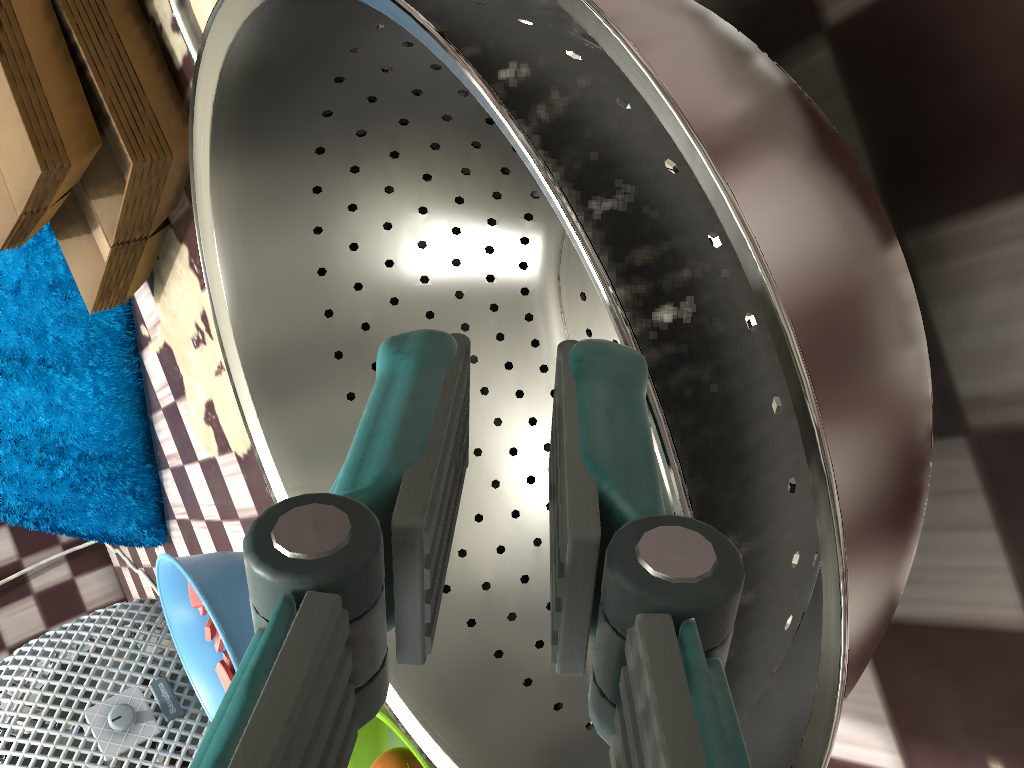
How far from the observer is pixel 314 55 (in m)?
0.265

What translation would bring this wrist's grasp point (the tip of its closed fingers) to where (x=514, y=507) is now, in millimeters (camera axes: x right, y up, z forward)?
(2, -36, 220)

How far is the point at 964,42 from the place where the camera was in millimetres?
232

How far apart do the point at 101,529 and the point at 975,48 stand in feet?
3.489

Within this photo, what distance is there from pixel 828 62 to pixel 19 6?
1.776 ft

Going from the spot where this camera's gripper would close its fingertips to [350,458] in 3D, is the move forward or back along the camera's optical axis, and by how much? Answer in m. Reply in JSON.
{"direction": "back", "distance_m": 0.020}

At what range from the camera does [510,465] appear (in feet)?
1.179

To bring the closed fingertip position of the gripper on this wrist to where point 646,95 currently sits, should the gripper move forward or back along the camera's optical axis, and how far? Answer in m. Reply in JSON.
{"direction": "forward", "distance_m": 0.020}

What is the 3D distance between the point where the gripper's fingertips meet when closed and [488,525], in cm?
22.4

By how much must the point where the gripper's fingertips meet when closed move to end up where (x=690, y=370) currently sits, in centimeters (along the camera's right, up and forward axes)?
(3.2, 1.3, 2.7)

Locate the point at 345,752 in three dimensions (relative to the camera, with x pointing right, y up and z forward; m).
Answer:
(-0.018, -0.040, 0.102)

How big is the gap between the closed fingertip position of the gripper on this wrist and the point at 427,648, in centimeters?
3.1

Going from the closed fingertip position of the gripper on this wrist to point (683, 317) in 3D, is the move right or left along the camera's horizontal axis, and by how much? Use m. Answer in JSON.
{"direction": "right", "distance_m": 0.031}

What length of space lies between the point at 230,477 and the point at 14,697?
0.875 feet

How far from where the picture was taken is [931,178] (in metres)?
0.250

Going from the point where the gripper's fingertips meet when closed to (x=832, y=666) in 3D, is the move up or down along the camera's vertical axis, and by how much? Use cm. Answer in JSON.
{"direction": "down", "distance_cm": 3.8}

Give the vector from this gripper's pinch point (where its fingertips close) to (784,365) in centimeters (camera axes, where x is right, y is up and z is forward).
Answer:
(4.5, 1.4, 1.6)

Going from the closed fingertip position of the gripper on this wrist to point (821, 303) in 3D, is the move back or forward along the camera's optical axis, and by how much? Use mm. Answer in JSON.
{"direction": "forward", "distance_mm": 29}

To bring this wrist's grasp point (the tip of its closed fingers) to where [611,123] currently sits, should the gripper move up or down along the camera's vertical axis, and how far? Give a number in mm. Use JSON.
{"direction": "up", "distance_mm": 60}

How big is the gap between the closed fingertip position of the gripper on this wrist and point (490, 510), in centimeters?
22.5
